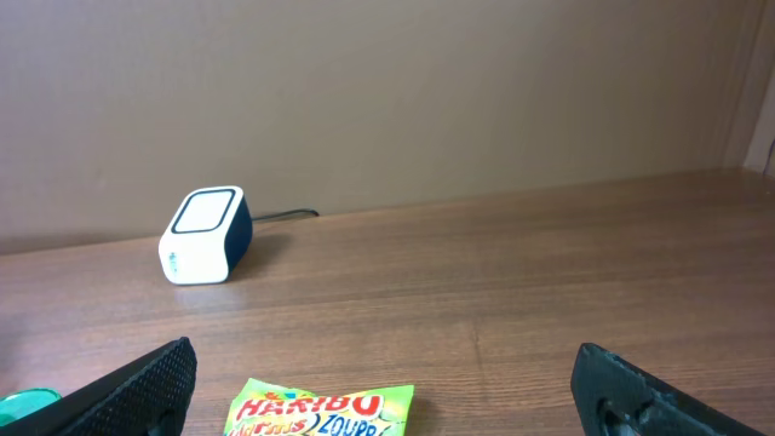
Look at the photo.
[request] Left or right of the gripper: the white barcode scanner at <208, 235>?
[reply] Left.
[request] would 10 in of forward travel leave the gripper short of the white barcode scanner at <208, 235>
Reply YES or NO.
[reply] YES.
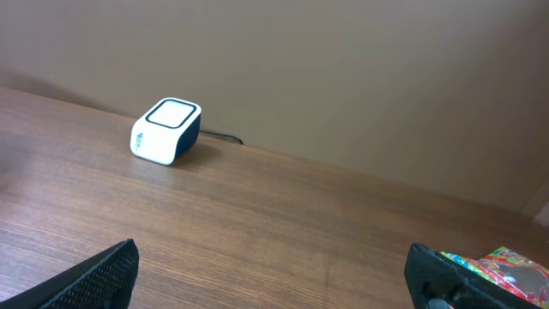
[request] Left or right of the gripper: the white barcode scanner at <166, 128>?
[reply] Left.
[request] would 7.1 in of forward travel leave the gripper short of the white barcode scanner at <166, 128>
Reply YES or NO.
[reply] YES.
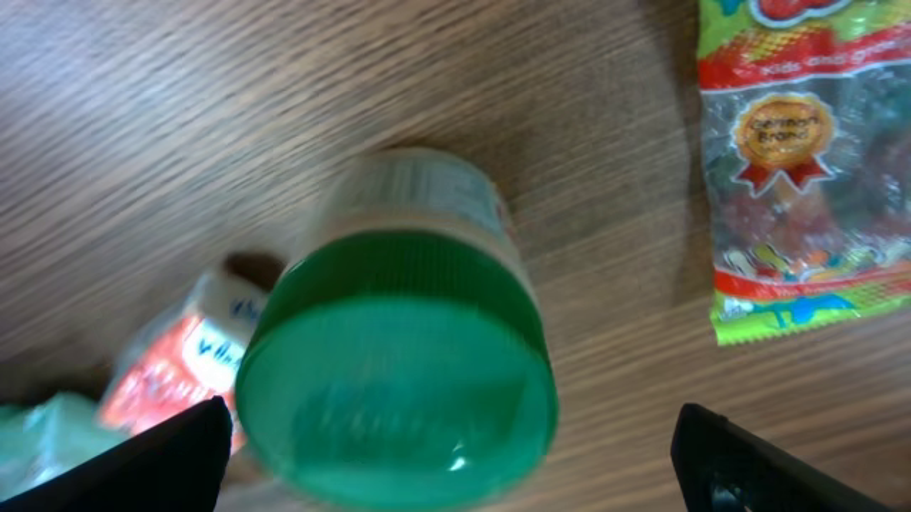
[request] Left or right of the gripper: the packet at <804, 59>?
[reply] Right.
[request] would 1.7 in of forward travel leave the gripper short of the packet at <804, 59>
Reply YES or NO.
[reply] YES.
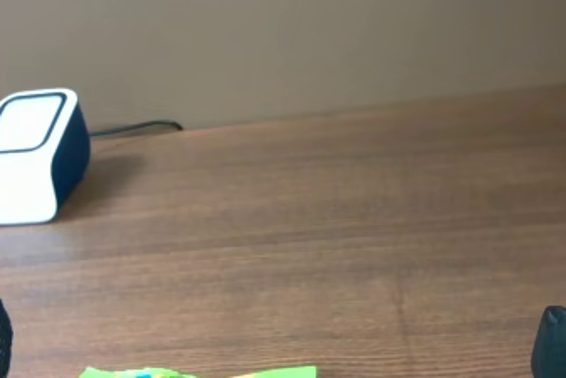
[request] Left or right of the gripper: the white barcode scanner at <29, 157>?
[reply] Left.
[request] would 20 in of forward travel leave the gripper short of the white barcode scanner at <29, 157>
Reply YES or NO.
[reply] NO.
